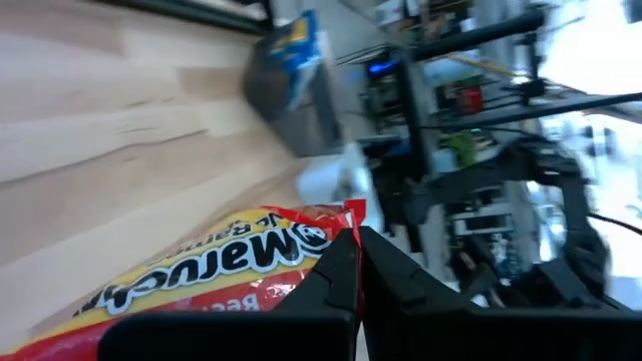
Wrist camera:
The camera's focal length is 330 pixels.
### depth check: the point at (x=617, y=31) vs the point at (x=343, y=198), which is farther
point at (x=617, y=31)

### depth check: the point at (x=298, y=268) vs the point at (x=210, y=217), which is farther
point at (x=210, y=217)

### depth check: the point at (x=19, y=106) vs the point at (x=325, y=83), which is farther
point at (x=325, y=83)

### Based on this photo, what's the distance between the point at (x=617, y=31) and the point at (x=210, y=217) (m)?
4.624

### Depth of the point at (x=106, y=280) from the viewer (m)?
0.257

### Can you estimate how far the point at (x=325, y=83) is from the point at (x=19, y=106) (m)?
0.489

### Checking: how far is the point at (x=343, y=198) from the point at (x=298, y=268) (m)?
0.426

